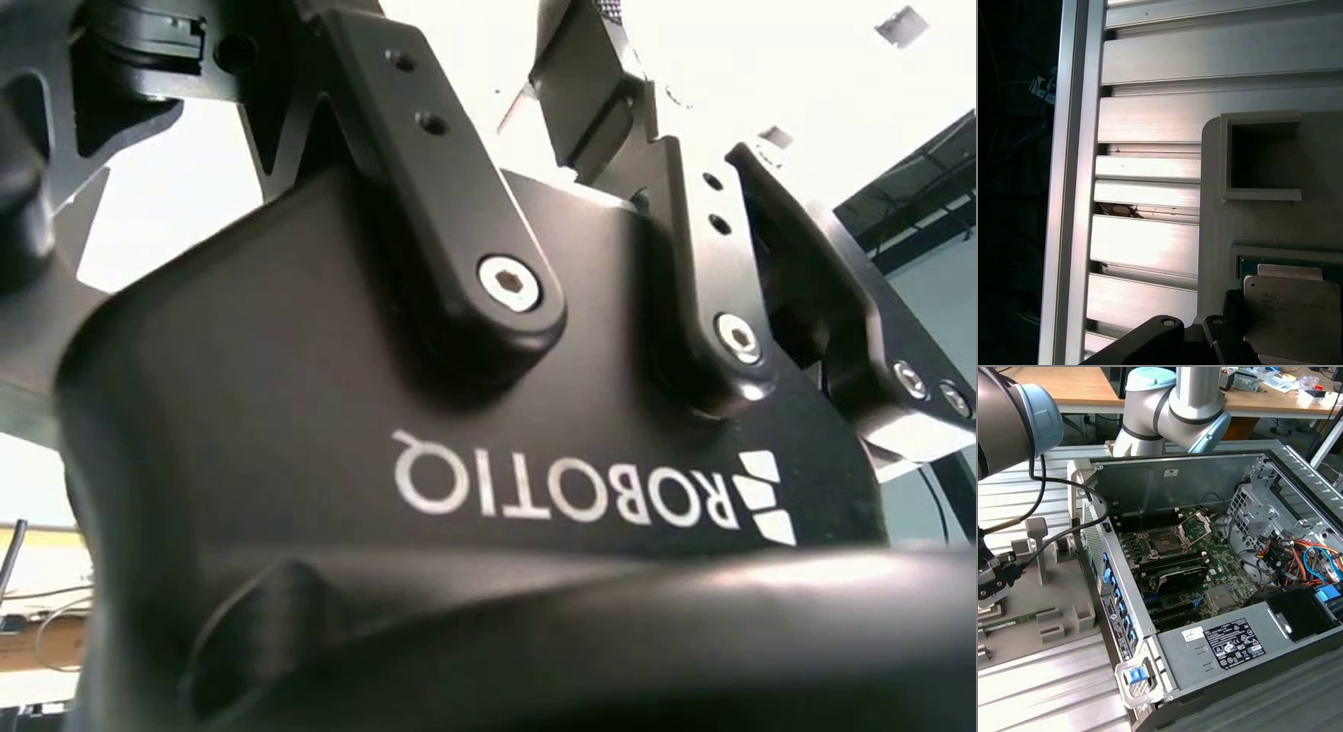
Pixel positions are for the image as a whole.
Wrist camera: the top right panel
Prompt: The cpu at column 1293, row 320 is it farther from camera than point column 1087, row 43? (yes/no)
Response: no

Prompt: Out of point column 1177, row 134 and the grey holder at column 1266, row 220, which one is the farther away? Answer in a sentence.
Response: When point column 1177, row 134 and the grey holder at column 1266, row 220 are compared by camera distance, the farther is point column 1177, row 134.

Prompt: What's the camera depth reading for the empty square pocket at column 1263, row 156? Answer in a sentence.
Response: Looking through the camera, the empty square pocket at column 1263, row 156 is about 15.7 centimetres away.

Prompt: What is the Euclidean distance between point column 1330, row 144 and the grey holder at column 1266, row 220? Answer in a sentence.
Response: The actual distance between point column 1330, row 144 and the grey holder at column 1266, row 220 is close to 5.1 centimetres.

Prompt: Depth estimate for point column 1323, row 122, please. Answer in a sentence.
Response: Point column 1323, row 122 sits 16.0 centimetres from the camera.

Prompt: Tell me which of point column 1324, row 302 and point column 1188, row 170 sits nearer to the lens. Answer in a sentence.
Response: Looking at point column 1324, row 302 and point column 1188, row 170, the camera sits closer to point column 1324, row 302.

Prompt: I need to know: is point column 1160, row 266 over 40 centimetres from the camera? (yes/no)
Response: no

